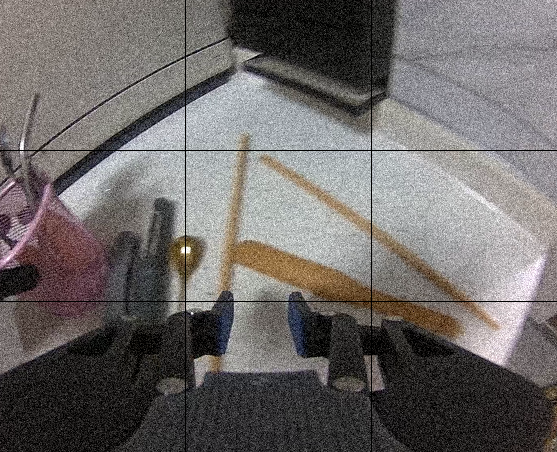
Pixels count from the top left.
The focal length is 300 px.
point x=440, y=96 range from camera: 218 mm
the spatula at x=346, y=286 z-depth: 202 mm
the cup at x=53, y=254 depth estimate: 163 mm
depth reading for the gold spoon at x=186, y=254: 213 mm
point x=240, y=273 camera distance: 215 mm
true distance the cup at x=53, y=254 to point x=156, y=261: 78 mm
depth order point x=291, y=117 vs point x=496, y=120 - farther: point x=291, y=117
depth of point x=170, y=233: 232 mm
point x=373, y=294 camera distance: 197 mm
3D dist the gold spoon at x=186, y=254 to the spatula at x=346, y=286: 118 mm
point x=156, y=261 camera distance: 210 mm
